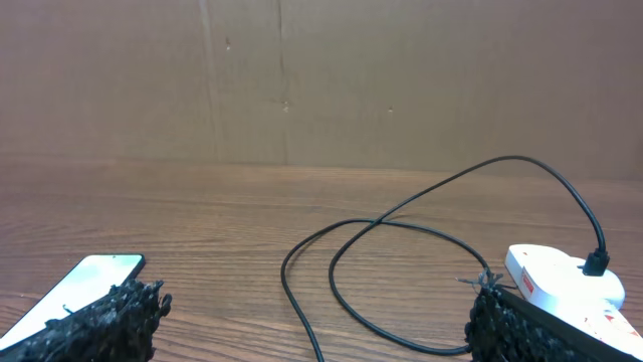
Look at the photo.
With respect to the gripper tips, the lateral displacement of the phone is 24.8 cm to the left.
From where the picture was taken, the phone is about 36.7 cm away.
